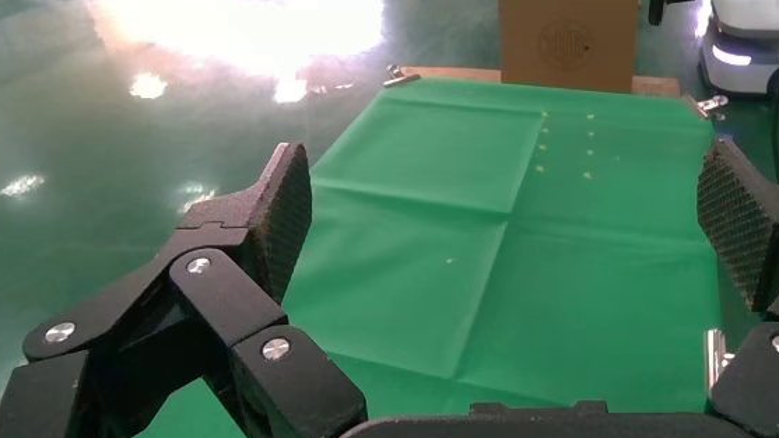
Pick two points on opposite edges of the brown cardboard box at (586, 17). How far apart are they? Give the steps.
True size ~ 39.3 cm
Endpoints: (500, 10), (637, 22)
Size in pixels = sqrt((637 - 500)**2 + (22 - 10)**2) = 138 px
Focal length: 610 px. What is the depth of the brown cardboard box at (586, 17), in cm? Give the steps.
Distance = focal length * true size / size in pixels = 610 * 39.3 / 138 = 173.7 cm
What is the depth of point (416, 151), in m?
0.94
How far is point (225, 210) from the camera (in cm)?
12.4
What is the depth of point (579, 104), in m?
1.07
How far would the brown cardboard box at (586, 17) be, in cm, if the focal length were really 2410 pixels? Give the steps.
Distance = focal length * true size / size in pixels = 2410 * 39.3 / 138 = 686.3 cm
